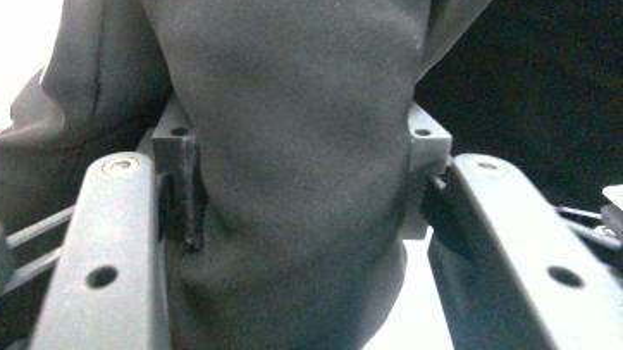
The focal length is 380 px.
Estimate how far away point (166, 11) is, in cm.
8.1
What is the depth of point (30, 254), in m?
0.070
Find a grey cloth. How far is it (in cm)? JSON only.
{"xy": [291, 30], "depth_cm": 7.3}
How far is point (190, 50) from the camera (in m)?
0.077
